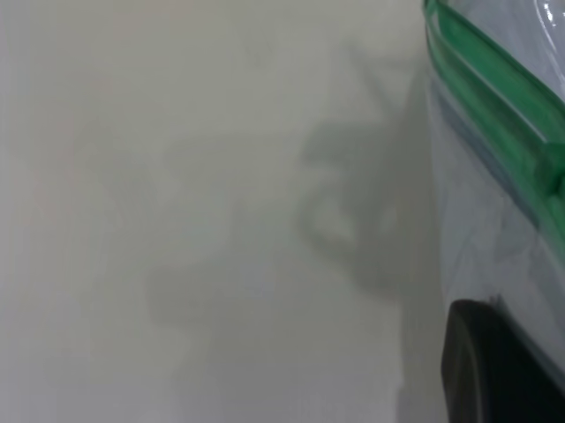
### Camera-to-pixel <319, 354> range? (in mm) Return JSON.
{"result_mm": 230}

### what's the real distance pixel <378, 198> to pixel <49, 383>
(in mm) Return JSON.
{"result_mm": 171}

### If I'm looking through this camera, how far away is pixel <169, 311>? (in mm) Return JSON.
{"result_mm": 249}

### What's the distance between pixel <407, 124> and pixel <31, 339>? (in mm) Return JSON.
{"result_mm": 208}

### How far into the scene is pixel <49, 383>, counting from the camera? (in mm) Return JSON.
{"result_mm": 243}

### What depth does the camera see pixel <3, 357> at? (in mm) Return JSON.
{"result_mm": 252}

